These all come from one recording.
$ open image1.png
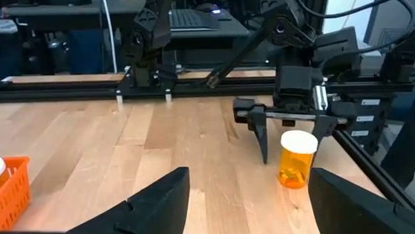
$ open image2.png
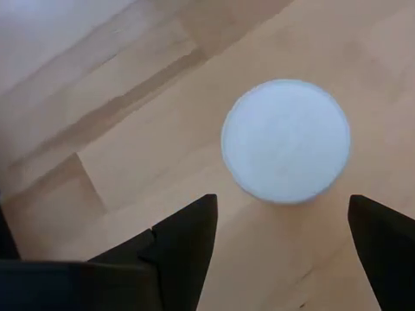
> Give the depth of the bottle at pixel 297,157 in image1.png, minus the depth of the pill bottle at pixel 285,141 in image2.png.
23.7 centimeters
